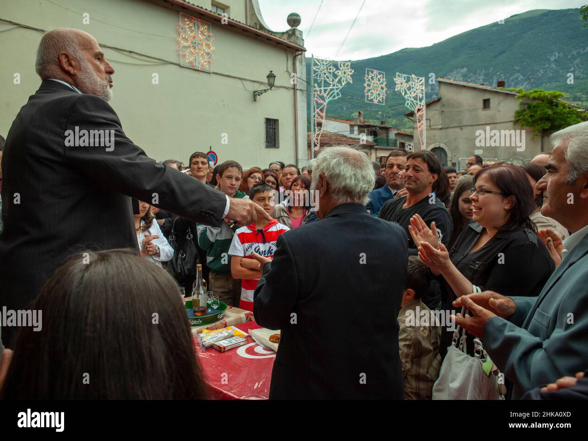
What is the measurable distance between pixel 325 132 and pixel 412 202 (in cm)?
2596

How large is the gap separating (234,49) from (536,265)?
42.3ft

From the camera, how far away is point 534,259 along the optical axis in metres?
2.42

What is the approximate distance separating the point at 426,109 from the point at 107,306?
32076 mm

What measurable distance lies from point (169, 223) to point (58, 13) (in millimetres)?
7514

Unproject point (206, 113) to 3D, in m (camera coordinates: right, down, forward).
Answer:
(-2.86, -3.50, 12.35)

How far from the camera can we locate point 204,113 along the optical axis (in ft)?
40.3

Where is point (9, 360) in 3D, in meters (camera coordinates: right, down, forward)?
(-0.68, 0.33, 0.90)

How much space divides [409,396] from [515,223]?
4.55ft

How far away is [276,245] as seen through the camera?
1719 mm

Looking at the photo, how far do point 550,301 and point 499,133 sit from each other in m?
28.7

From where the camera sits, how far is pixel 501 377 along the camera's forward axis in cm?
186

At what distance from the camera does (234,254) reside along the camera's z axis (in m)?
3.59

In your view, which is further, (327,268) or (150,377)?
(327,268)

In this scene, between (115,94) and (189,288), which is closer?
(189,288)

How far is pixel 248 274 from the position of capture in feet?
11.5

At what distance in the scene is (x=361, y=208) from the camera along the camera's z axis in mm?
1923

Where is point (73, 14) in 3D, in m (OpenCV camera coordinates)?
(-5.36, -4.99, 9.20)

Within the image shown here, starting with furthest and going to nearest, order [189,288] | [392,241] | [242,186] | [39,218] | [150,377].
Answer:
1. [242,186]
2. [189,288]
3. [392,241]
4. [39,218]
5. [150,377]

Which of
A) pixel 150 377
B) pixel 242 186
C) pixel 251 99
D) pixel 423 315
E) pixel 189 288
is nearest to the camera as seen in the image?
pixel 150 377

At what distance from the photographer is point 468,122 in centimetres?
2735

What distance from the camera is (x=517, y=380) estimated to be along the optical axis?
4.61 feet

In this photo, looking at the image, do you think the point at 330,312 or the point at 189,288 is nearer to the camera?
the point at 330,312
